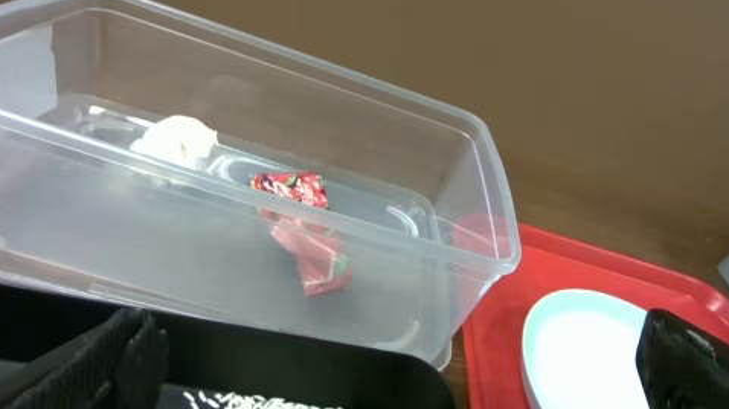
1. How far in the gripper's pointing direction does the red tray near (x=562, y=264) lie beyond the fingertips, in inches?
11.4 in
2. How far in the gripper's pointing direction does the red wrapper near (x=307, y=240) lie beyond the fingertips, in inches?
5.0 in
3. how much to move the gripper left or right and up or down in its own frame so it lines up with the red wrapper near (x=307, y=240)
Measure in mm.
45 mm left, 67 mm down
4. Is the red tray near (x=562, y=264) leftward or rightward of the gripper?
Right
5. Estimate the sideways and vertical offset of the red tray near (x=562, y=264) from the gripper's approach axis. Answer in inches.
5.7 in right, 8.2 in down
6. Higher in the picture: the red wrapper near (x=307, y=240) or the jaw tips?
The red wrapper near (x=307, y=240)
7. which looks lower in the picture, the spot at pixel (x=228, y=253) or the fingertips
The fingertips
